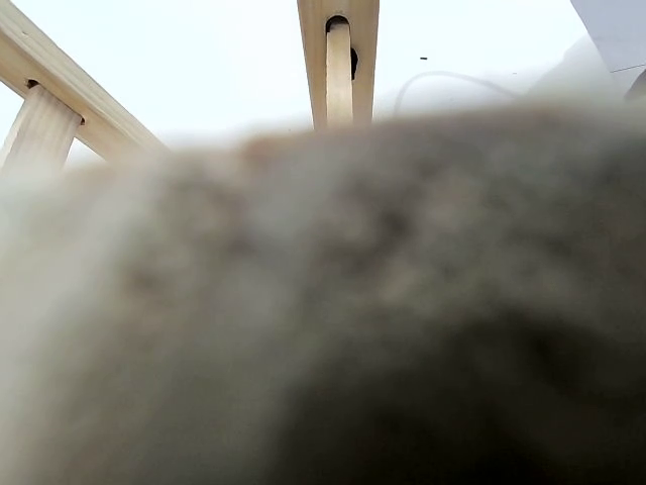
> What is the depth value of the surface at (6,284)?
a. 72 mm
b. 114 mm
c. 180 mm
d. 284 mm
a. 72 mm
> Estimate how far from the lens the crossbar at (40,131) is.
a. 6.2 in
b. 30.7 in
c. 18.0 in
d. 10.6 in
a. 6.2 in
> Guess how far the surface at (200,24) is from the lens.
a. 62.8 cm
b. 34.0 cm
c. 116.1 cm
b. 34.0 cm
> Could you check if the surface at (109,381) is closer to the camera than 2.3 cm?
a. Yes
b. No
b. No
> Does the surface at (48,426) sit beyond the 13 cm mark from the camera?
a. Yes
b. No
b. No
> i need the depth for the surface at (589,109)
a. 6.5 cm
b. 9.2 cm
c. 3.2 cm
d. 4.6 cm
a. 6.5 cm
